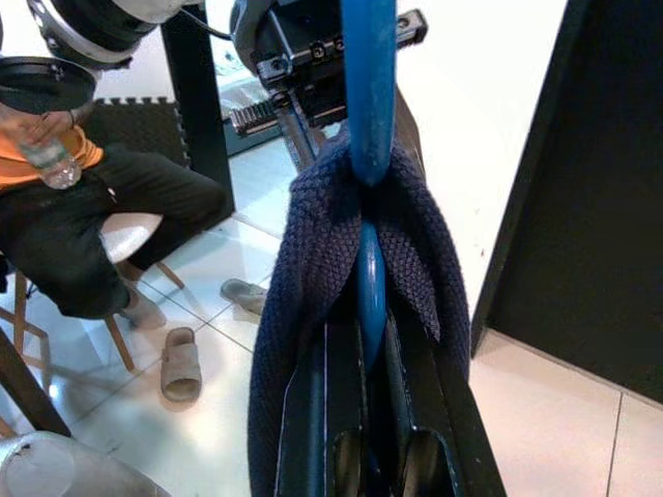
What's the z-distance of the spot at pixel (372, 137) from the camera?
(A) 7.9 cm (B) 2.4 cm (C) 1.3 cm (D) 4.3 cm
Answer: A
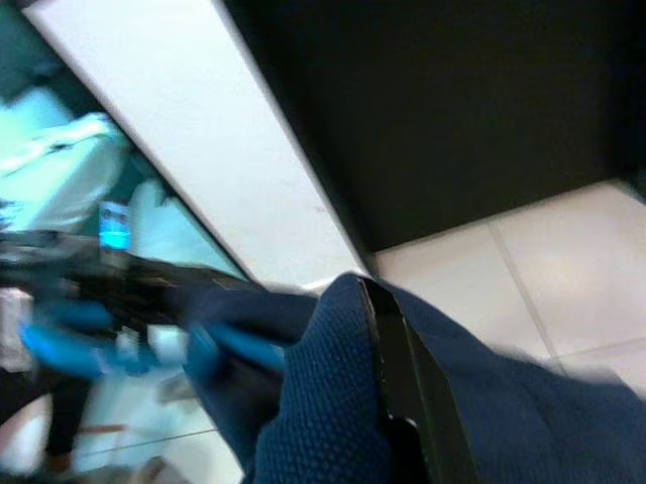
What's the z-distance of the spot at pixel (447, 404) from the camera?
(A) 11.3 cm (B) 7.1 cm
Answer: B
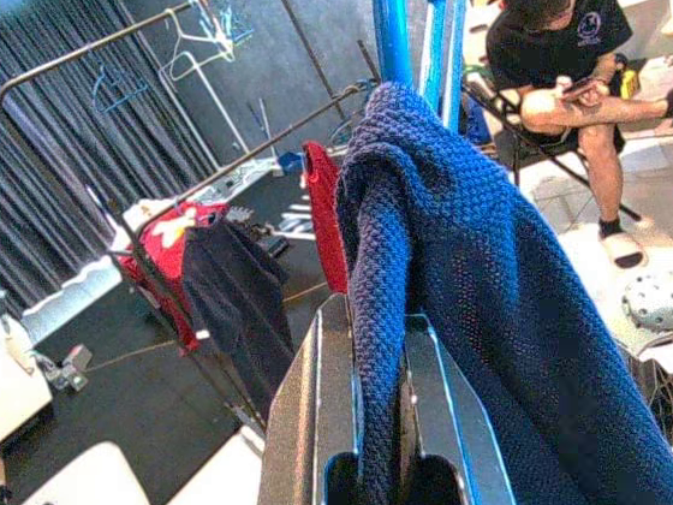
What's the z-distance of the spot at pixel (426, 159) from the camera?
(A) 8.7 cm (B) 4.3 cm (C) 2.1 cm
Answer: A
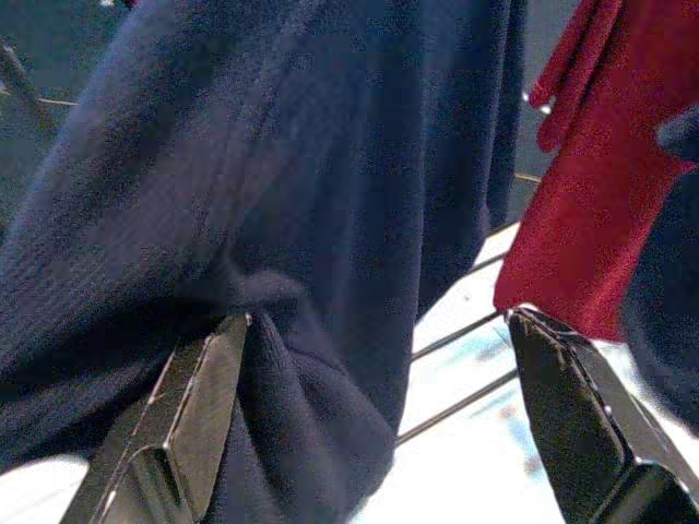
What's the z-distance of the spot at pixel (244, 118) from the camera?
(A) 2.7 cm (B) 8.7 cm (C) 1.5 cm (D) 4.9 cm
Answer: B
